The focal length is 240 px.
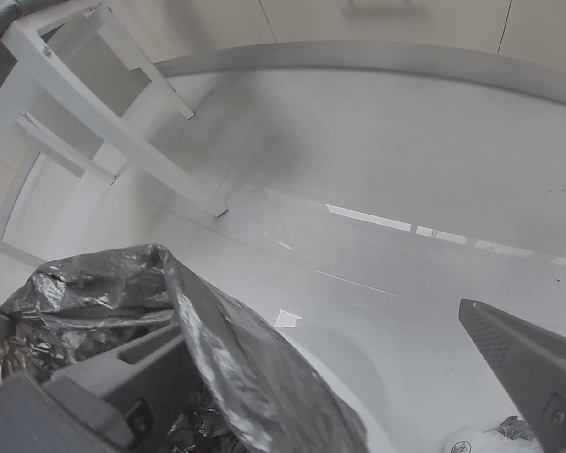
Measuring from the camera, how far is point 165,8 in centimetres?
44.5

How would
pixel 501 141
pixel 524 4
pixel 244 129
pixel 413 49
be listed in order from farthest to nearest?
1. pixel 244 129
2. pixel 413 49
3. pixel 501 141
4. pixel 524 4

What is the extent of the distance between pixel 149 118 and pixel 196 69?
0.775ft

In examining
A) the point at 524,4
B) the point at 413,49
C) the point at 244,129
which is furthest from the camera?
the point at 244,129

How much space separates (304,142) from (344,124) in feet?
0.28

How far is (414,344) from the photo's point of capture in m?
0.26

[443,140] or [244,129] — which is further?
[244,129]

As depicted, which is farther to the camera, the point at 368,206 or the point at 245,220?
the point at 245,220

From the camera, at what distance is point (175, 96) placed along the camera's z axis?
1.869ft

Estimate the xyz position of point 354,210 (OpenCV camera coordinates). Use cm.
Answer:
(11.0, -2.3, 35.7)

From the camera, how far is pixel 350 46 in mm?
394

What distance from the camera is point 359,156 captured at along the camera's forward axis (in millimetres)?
384

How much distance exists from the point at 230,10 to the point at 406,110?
44.4 centimetres

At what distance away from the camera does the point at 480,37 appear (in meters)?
0.21

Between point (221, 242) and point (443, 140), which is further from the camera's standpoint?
point (221, 242)

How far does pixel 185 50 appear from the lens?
1.907ft

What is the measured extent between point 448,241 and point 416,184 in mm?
104

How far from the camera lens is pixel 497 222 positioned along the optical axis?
254 millimetres

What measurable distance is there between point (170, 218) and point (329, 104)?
0.42 m

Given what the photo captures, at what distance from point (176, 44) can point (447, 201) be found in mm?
808

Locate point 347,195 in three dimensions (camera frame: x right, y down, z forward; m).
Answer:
(0.103, -0.049, 0.369)

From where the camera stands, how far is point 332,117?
0.44 meters

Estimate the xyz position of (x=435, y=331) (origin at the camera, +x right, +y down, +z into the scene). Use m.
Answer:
(0.187, 0.145, 0.257)
